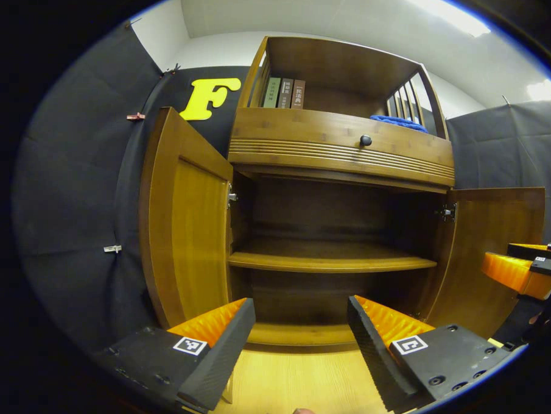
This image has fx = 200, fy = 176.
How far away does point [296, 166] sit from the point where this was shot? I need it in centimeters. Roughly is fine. 38 centimeters
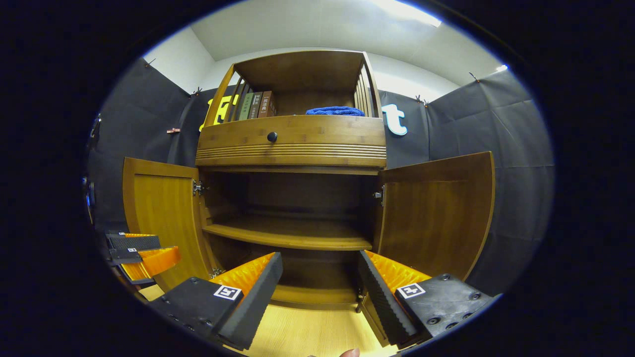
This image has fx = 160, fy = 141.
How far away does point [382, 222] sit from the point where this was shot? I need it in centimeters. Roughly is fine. 35 centimeters
